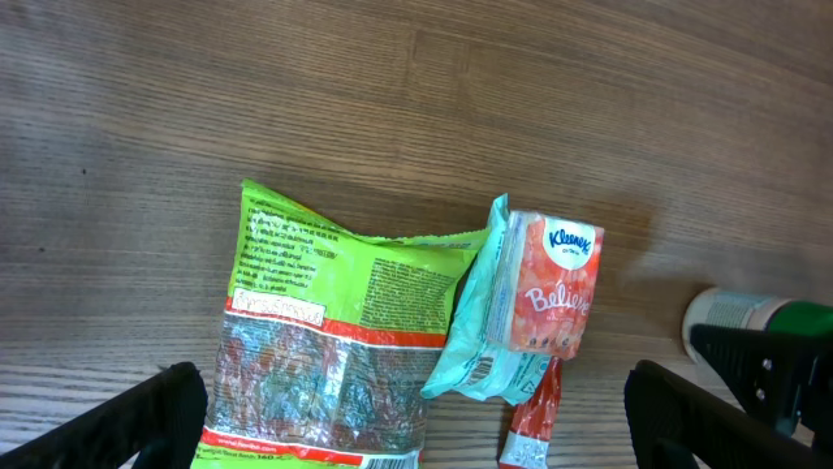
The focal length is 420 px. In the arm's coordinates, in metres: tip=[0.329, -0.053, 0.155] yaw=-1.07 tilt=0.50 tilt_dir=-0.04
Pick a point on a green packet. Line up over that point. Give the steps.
Green packet: at (336, 317)
Going straight down, the gripper lands at: (347, 288)
Offset right in the picture ~ -0.006 m
Offset up in the picture ~ -0.016 m
Picture right, in the arm's axes = (cos(yaw), sin(yaw)) = (cos(-1.07), sin(-1.07)) = (0.480, -0.877)
Picture up, in the arm's axes = (-sin(yaw), cos(yaw)) = (0.877, 0.480)
Move = offset right * picture right + offset up * picture up = -0.006 * (0.480, -0.877) + (-0.016) * (0.877, 0.480) = (-0.017, -0.002) m
Target = tip + move = (0.329, -0.053) + (-0.017, -0.002) = (0.312, -0.055) m
Distance to move = sqrt((-0.017)**2 + (-0.002)**2) = 0.017 m
Already lined up (within 0.02 m)? 0.017 < 0.02, so yes
